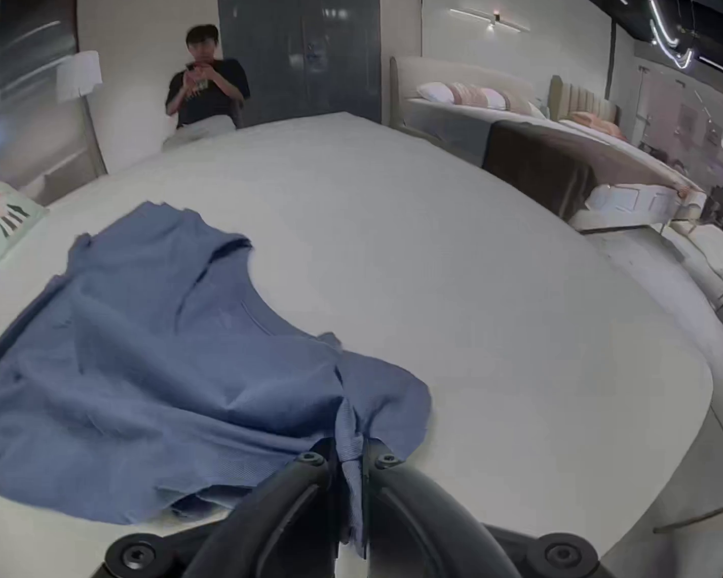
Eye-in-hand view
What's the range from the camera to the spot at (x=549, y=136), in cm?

115.8 cm or so.

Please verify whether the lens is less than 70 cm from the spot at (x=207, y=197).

Yes

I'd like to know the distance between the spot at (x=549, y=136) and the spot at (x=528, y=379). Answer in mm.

I'd say 1566 mm.

